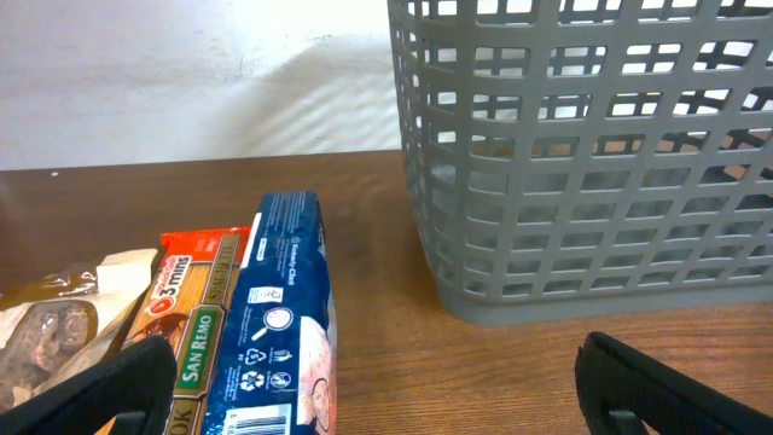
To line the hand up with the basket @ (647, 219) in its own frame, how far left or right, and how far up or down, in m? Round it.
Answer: right: 0.18 m, down: 0.05 m
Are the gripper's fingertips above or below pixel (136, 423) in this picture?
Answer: above
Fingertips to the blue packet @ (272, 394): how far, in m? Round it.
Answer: approx 0.13 m
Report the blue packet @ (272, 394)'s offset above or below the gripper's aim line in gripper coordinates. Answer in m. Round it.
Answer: down: 0.09 m
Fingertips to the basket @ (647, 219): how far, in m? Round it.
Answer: approx 0.25 m
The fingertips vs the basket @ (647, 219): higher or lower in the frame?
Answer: lower
